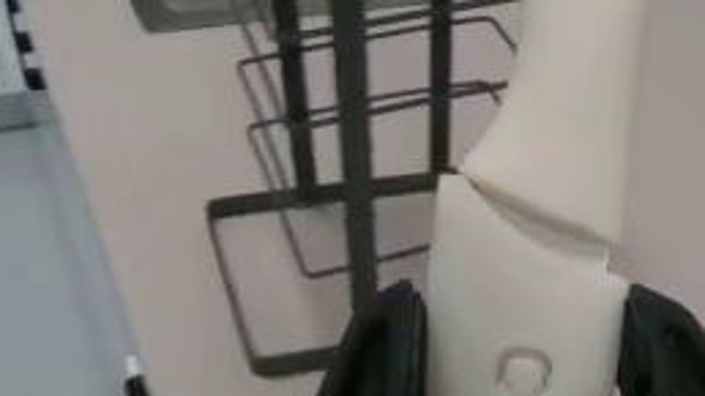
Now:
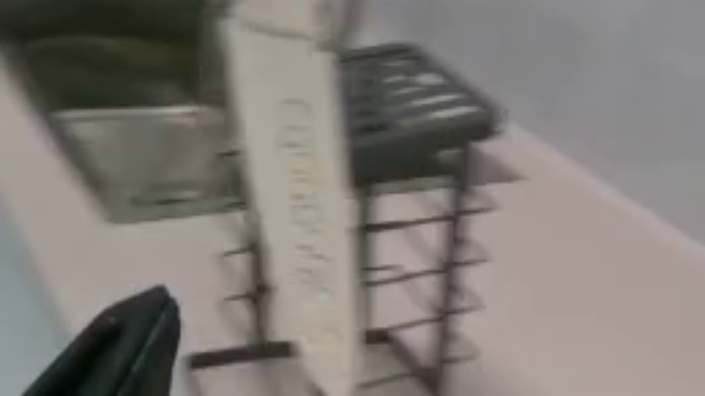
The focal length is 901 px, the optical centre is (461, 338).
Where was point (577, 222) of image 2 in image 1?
out of view
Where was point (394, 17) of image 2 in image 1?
out of view
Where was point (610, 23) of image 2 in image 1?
out of view
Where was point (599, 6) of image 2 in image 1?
out of view
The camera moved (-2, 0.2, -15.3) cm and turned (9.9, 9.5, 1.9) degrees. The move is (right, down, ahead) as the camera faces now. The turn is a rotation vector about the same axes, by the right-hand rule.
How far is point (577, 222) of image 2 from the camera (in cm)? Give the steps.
Same point in image 1: out of view, so can't triangulate
Estimated depth ≈ 79.4 cm
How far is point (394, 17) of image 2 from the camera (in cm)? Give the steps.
Same point in image 1: out of view, so can't triangulate
Estimated depth ≈ 125.6 cm
